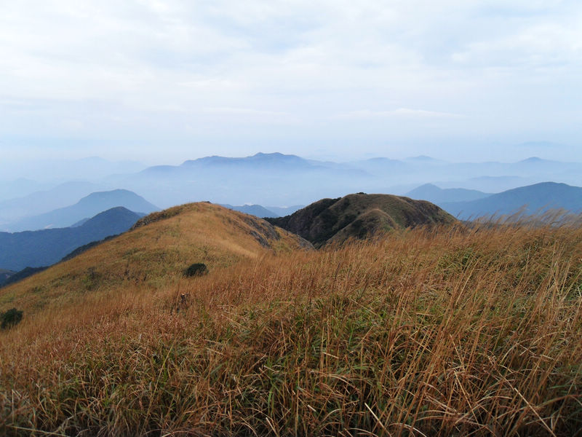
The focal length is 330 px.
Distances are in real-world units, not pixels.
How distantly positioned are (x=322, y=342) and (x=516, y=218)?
7458 mm

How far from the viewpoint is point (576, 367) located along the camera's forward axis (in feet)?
9.62

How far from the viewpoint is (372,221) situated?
72938mm

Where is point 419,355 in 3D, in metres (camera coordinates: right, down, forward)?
(1.30, 1.39, 3.37)

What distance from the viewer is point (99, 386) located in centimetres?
383

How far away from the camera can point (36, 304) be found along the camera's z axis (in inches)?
826

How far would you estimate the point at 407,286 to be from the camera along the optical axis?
4535mm

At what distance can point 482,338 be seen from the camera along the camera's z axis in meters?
3.54

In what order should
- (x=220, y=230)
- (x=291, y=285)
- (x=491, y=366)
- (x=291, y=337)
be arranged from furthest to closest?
(x=220, y=230), (x=291, y=285), (x=291, y=337), (x=491, y=366)

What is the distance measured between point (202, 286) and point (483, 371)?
6.46 meters

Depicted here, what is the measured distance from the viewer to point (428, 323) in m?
3.78

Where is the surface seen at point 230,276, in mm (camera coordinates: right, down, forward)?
(-1461, 1408, 8102)

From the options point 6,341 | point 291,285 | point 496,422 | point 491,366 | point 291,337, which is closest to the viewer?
point 496,422

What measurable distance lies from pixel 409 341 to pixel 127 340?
380 centimetres

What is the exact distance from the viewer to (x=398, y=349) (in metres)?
3.54

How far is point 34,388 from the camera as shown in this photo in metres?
3.91

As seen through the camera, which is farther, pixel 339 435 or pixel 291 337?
pixel 291 337

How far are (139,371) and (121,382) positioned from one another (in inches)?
8.2

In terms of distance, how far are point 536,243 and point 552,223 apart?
133 centimetres

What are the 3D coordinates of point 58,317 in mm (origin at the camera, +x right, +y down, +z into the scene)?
(-6426, 2725, 9203)

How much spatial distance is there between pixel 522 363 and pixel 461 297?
1.43 m

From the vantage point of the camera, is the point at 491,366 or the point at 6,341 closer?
the point at 491,366

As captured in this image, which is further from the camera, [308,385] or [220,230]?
[220,230]
